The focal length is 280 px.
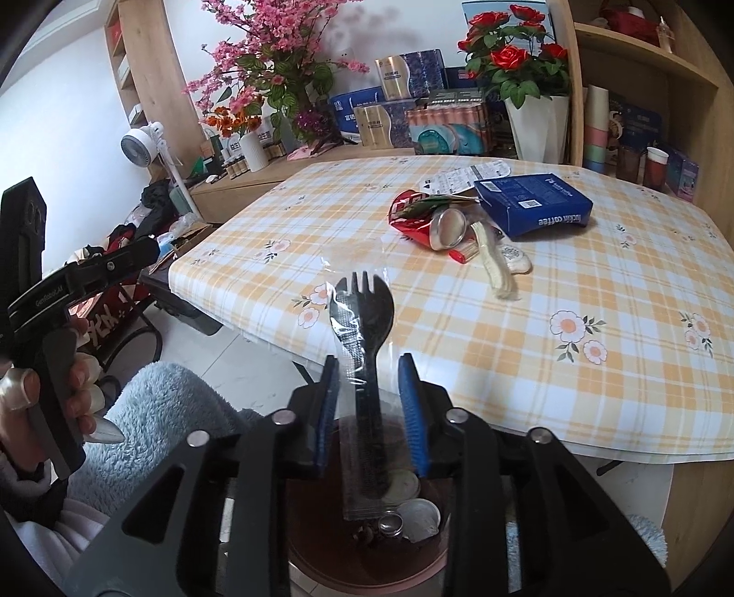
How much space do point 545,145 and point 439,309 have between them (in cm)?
55.2

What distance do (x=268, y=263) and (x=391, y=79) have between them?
746 millimetres

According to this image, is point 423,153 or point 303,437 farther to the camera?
point 423,153

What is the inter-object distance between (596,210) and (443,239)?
11.93 inches

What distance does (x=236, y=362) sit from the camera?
3.150 feet

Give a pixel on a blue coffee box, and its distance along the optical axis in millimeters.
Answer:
(532, 202), 314 millimeters

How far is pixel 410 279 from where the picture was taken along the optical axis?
31.9cm

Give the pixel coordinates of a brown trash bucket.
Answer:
(298, 558)

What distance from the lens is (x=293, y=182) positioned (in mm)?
723

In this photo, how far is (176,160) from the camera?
4.392 ft

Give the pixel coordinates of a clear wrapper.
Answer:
[362,340]

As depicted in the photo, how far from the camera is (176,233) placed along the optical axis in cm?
112.8

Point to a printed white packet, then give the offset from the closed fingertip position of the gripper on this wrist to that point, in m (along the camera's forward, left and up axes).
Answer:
[463, 177], offset (0.330, -0.172, 0.248)

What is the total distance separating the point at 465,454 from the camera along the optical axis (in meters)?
0.061

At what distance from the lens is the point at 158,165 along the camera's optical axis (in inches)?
61.79

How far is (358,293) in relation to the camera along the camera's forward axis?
14.1 centimetres

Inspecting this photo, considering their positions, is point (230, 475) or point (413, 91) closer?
point (230, 475)

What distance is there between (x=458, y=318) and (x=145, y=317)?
1.540 metres

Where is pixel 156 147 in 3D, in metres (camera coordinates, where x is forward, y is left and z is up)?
(1.147, 1.250, 0.871)

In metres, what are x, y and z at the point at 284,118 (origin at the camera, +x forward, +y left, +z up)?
(1.068, 0.378, 0.800)

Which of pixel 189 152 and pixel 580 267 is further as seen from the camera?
pixel 189 152

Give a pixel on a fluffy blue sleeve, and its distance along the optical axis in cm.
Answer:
(156, 413), 23.5 cm

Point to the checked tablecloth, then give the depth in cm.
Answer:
[573, 294], 24.3 cm
